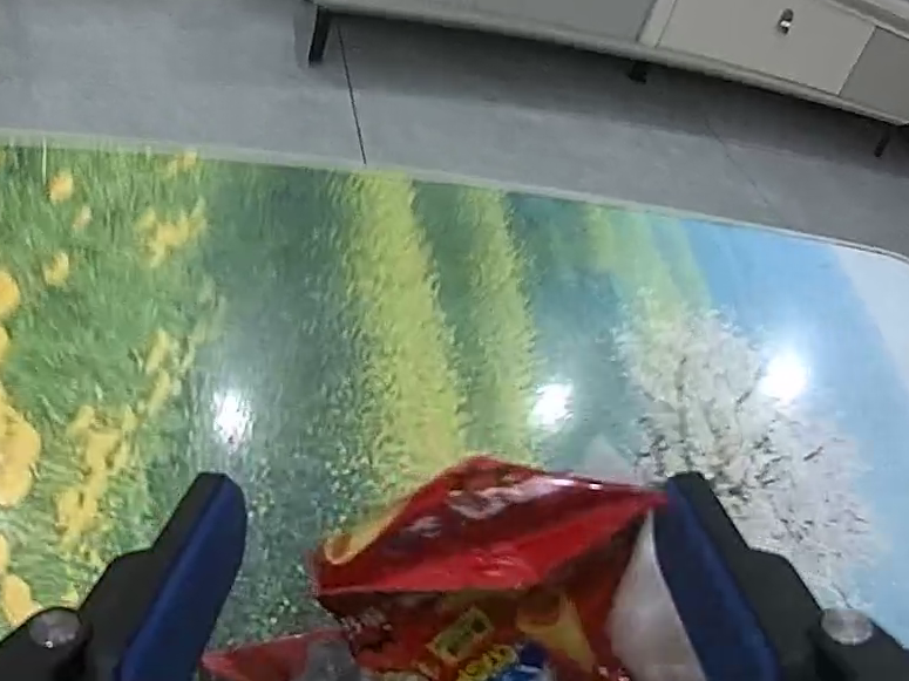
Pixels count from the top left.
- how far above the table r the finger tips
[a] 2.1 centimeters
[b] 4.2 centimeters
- [b]
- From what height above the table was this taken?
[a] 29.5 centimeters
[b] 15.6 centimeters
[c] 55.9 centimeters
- [b]
